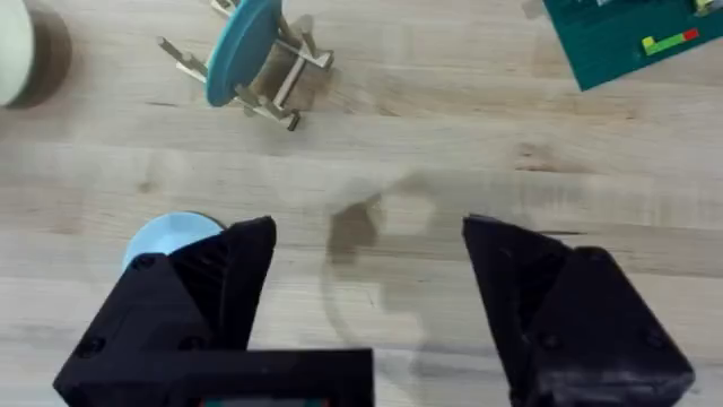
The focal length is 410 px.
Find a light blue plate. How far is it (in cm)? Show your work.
Location: (170, 235)
Opposite edges: (125, 250), (209, 217)
Apparent size = √((209 - 125)² + (250 - 217)²) = 90 px
Physical size ≈ 8.9 cm
Depth = focal length · physical size / apparent size = 410 · 8.9 / 90 = 40.5 cm
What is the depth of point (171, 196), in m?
0.409
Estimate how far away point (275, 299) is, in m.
0.402
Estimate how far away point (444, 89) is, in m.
0.402
